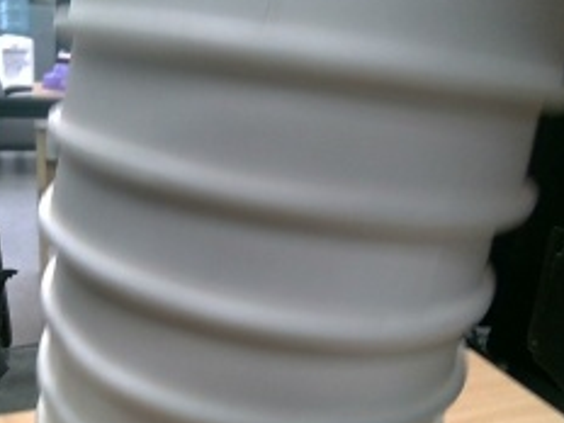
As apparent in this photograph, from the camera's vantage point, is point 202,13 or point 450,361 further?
point 450,361

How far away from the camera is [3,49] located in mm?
3948

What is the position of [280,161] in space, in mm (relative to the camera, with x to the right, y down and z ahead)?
(0, -6, 67)

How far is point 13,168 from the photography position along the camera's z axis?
327.5cm

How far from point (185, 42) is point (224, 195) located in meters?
0.019

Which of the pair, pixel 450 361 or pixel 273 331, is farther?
pixel 450 361

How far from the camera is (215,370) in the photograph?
0.073m

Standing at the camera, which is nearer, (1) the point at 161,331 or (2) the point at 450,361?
(1) the point at 161,331

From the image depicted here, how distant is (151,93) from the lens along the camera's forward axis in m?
0.069

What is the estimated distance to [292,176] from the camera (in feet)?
0.221

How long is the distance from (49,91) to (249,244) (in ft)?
5.876

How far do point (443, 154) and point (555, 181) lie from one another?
141.9cm

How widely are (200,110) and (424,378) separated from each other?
5.3cm

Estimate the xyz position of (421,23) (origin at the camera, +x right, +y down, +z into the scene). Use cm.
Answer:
(1.6, -2.2, 6.7)

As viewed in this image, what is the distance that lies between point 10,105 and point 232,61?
104.7 centimetres

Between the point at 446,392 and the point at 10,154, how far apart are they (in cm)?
405.0

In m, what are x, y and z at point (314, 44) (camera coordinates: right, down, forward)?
(0.004, -0.020, 0.064)

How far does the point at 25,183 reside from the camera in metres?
3.017

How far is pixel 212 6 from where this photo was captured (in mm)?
66

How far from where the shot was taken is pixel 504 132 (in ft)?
0.252

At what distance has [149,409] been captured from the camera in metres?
0.070
